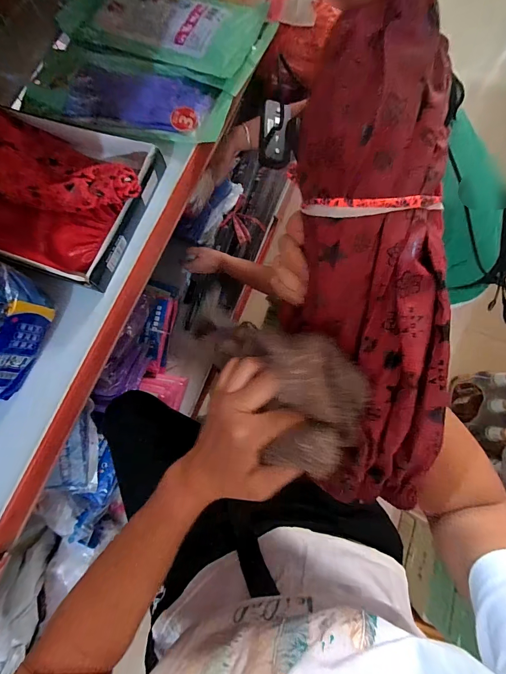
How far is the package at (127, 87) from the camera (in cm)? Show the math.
Endpoints: (34, 76), (226, 119)
Physical span: about 35.4 cm
Span in the image = sqrt((226 - 34)^2 + (119 - 76)^2) = 197 px
Focal length: about 330 px
Distance from the camera = focal length * physical span / span in the image = 330 * 35.4 / 197 = 59.3 cm
